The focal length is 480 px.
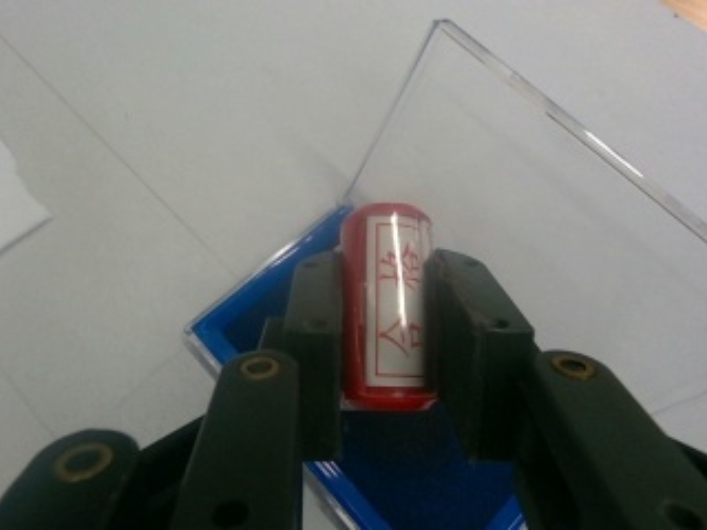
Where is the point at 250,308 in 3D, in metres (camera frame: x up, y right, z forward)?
(-0.017, -0.040, 0.187)

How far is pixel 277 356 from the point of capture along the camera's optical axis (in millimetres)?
74

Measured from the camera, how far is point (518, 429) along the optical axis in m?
0.076

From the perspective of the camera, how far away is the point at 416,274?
9.9cm

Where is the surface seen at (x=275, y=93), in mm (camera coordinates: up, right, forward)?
(88, -40, 246)

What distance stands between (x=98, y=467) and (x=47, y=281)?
176mm

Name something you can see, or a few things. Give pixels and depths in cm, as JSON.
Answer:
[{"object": "red cylindrical stamp", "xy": [387, 303], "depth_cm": 9.6}]

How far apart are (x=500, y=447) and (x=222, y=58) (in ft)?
0.789

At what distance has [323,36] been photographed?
263 millimetres

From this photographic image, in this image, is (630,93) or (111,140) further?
(630,93)

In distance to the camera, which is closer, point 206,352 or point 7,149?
point 206,352

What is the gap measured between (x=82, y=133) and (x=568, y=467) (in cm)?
24.6

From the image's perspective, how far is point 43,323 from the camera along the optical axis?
7.60 inches

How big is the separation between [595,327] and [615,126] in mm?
115

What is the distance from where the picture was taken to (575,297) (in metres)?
0.219

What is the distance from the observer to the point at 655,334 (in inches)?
8.55

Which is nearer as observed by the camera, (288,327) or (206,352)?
(288,327)

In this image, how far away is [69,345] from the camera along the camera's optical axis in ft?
0.627
